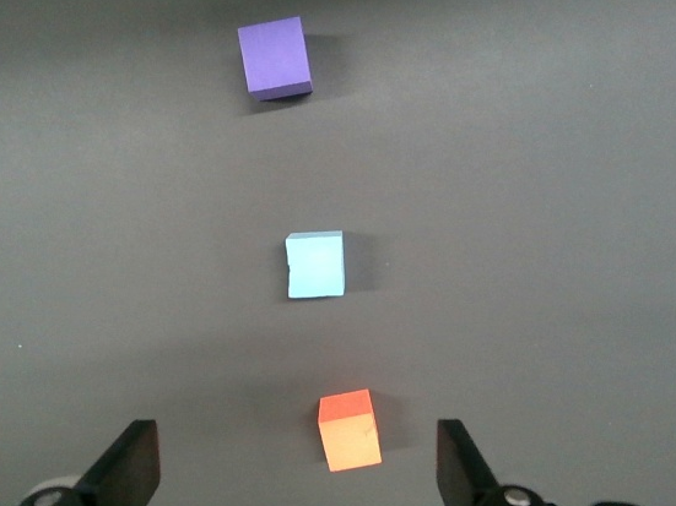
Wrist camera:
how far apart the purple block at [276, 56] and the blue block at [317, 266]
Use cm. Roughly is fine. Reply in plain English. The distance from the purple block at [276, 56] to the blue block at [317, 266] is 21 centimeters.
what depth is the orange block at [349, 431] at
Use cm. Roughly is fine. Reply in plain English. Along the camera's viewing axis, the orange block at [349, 431] is 53 centimeters out.
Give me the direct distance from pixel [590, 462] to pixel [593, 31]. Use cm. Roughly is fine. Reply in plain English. The segment joining pixel [590, 462] and pixel [593, 31] has a length of 51 centimeters.
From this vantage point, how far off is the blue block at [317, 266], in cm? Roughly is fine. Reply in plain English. As far as I can tell, the blue block at [317, 266] is 50 centimeters from the camera.
